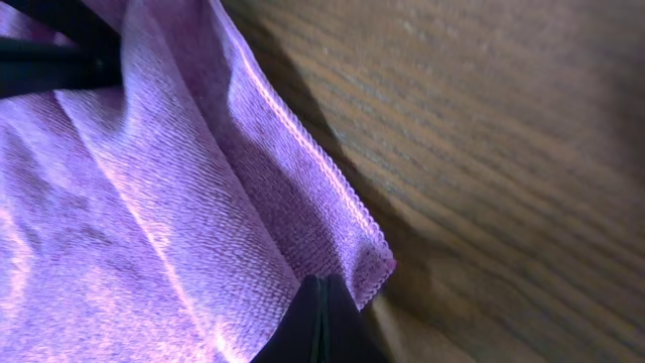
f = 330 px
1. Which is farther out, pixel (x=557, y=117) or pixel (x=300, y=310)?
pixel (x=557, y=117)
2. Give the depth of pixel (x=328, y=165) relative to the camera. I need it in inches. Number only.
4.7
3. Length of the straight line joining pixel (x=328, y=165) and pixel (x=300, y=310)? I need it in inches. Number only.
2.3
